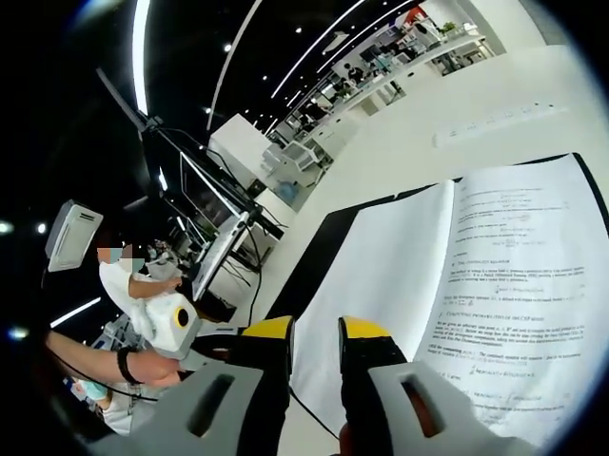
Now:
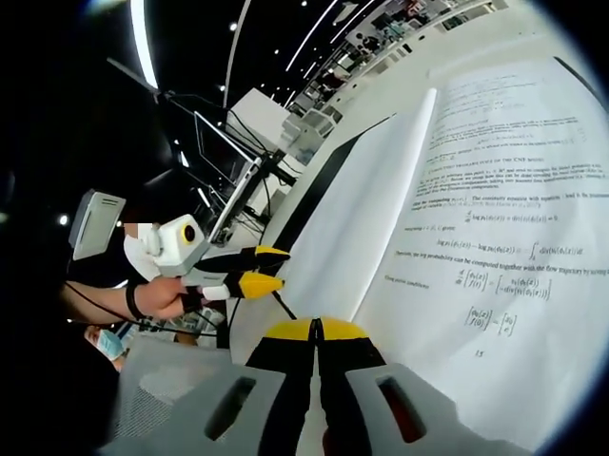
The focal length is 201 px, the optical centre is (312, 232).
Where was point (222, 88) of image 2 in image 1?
[207, 111]
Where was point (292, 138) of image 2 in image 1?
[271, 169]
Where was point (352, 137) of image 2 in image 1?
[351, 205]
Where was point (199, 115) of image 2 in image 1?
[184, 156]
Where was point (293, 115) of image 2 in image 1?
[274, 145]
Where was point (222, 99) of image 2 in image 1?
[206, 121]
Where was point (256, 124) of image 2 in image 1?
[237, 152]
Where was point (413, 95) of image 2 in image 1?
[421, 168]
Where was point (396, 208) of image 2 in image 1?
[416, 337]
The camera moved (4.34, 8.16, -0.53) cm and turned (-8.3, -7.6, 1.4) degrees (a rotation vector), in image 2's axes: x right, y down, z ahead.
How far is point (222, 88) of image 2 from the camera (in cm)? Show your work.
Match in image 1: (207, 111)
Lens distortion: too large to triangulate
Estimated depth ≈ 293.1 cm
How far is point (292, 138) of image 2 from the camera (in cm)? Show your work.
Match in image 1: (271, 169)
Lens distortion: too large to triangulate
Estimated depth ≈ 377.8 cm
